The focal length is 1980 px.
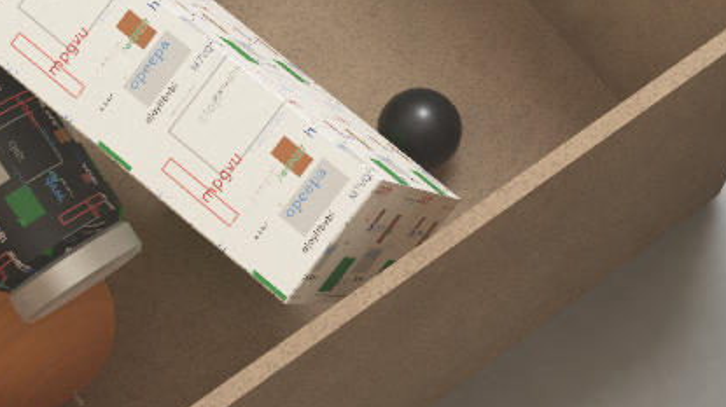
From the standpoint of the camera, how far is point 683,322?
97.5 centimetres

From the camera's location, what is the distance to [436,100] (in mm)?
969

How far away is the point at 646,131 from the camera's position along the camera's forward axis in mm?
803

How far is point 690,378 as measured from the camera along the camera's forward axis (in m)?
0.963

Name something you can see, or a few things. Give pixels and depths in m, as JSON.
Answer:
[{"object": "jar", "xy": [2, 170], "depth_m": 0.819}, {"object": "box", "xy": [174, 88], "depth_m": 0.737}, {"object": "ball", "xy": [422, 126], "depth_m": 0.962}]

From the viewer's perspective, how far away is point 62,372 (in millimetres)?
882

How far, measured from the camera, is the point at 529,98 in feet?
3.337

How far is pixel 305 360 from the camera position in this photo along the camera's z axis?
737mm

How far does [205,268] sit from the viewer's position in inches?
38.22
